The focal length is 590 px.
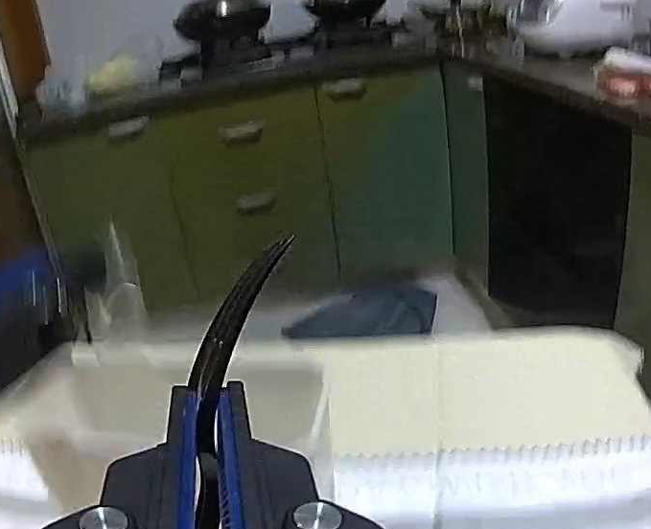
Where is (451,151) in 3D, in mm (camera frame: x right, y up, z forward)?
(401, 346, 1806)

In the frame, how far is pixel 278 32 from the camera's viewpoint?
2071mm

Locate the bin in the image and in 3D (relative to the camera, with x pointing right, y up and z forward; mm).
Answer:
[105, 417], at (-109, -78, 277)

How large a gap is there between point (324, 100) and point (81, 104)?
2.433 ft

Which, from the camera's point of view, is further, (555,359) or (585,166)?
(585,166)

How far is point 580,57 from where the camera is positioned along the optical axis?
1.301 metres

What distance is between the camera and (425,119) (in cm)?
175.1

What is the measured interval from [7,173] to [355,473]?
57.43 inches

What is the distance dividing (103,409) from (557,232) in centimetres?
117.9

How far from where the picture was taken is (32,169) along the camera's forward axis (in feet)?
5.179

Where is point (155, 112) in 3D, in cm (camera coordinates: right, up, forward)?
(-47.2, 43.6, 159.4)

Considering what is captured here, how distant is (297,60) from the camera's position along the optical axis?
1681 mm

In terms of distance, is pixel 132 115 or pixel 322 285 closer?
pixel 132 115

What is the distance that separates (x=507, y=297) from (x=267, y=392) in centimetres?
146.1

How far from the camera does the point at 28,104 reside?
1.667 m

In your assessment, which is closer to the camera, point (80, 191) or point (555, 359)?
point (555, 359)

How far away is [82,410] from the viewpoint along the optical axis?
27.6 centimetres

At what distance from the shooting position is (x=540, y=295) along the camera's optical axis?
4.609 feet
